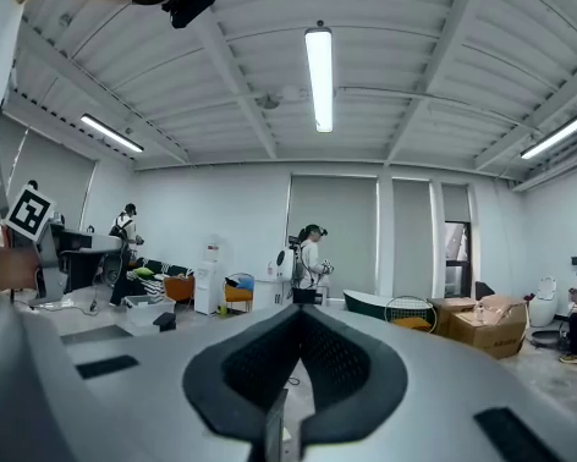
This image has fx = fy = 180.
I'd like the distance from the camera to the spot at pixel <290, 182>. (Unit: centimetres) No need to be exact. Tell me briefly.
In this image, the depth of the spot at pixel <290, 182> is roughly 311 cm.
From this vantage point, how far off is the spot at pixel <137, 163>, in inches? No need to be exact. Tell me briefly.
Seen from the camera, the spot at pixel <137, 163> lies at a depth of 147 in.
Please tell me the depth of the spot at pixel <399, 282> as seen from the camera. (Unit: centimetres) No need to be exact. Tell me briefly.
The distance between the lens and the spot at pixel <399, 282> is 257 cm.
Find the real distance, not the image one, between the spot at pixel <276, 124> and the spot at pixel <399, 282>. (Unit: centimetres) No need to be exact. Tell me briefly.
From the spot at pixel <276, 124> to the spot at pixel <399, 282> it is 301 cm.
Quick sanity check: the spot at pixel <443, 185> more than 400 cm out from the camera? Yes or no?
no
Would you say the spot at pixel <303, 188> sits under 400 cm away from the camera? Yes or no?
yes
